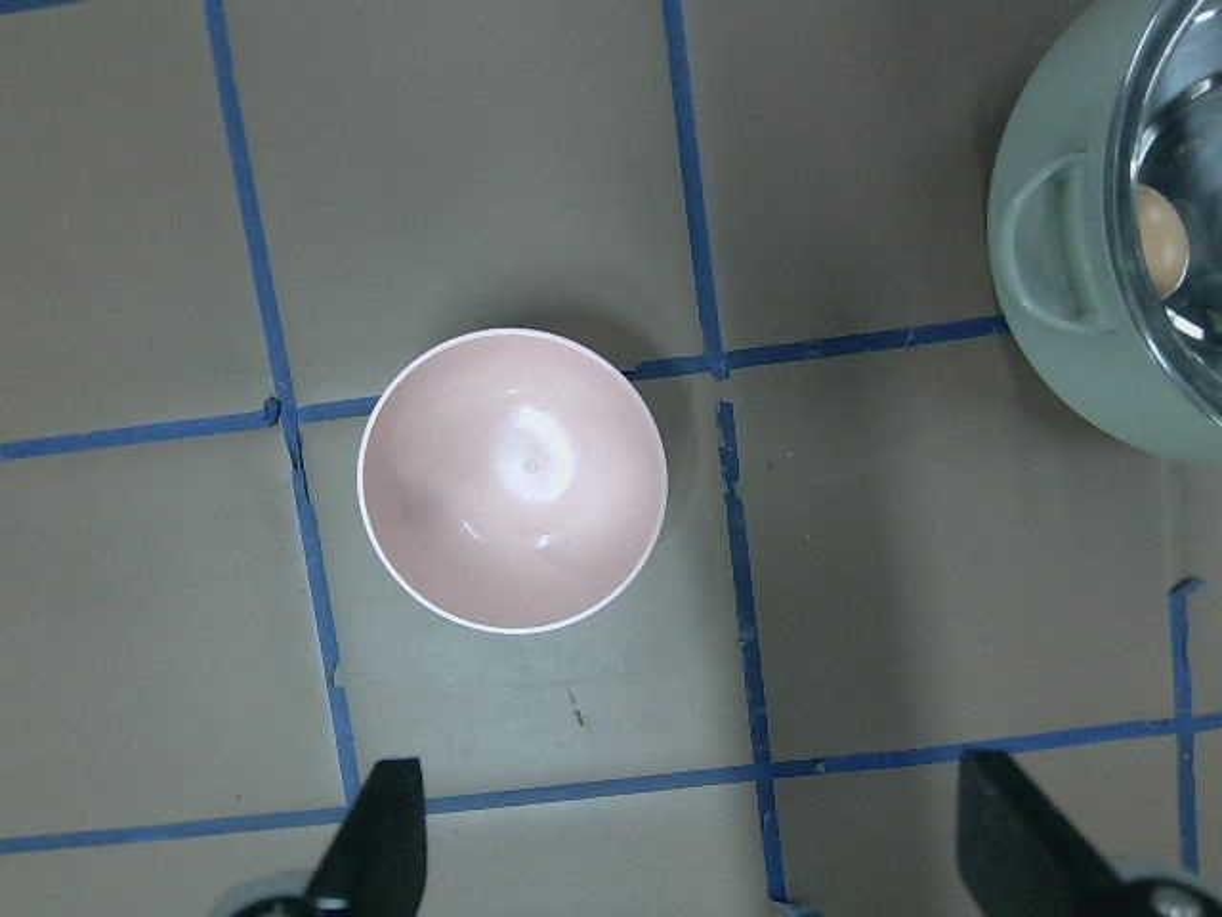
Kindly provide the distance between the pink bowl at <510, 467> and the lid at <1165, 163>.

35.9 centimetres

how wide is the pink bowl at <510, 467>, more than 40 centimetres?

no

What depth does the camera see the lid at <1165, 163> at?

42.1 centimetres

